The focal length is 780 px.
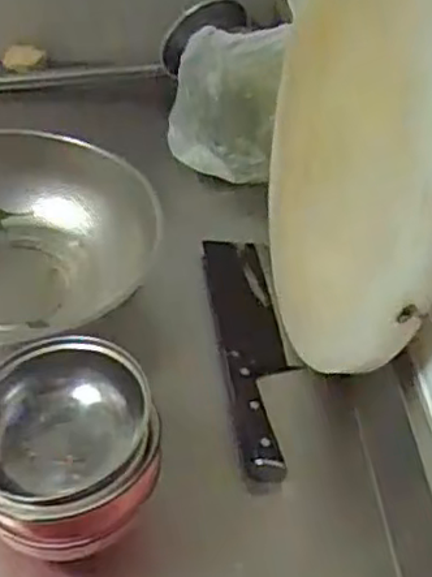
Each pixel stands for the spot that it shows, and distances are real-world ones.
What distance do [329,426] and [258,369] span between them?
84 mm

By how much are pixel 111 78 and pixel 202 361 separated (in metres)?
0.480

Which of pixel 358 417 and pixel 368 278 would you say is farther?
pixel 358 417

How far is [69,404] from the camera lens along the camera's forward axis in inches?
24.26

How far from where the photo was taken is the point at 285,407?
0.749 metres

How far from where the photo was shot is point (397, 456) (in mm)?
702

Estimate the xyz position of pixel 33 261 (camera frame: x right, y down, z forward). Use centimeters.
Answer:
(-20.2, -3.0, 85.7)

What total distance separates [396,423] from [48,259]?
403mm

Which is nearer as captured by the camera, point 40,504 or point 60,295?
point 40,504

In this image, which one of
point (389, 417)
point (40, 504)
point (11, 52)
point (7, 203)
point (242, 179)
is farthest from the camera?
point (11, 52)

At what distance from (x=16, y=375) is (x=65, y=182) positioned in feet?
1.003

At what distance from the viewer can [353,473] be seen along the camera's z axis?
0.715 m

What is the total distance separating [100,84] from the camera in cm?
105.7

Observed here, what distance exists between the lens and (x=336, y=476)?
2.361 ft

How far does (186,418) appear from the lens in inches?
29.63

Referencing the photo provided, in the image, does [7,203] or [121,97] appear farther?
[121,97]

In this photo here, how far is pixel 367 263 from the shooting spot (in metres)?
0.605

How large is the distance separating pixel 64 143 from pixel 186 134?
0.604ft

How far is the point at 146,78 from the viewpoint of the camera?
102.6cm

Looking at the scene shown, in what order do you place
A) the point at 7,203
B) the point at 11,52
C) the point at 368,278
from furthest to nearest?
the point at 11,52, the point at 7,203, the point at 368,278

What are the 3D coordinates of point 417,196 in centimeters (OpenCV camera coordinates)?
(13.9, -6.4, 54.7)

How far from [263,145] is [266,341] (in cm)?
30.3

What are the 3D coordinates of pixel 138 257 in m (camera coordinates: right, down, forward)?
(-0.086, -0.035, 0.868)
